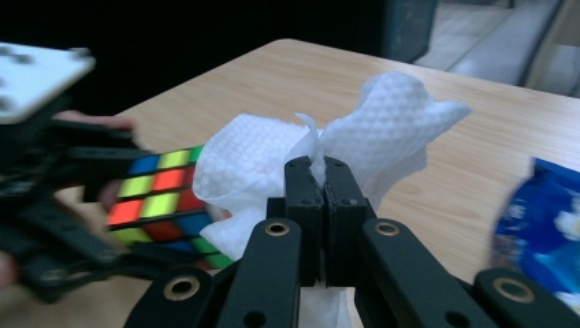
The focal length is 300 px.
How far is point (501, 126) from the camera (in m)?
0.330
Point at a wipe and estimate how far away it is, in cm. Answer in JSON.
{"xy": [397, 116], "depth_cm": 11.5}
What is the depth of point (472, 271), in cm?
21.1
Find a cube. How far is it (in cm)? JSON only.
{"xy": [160, 198], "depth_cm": 15.7}
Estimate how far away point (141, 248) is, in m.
0.155
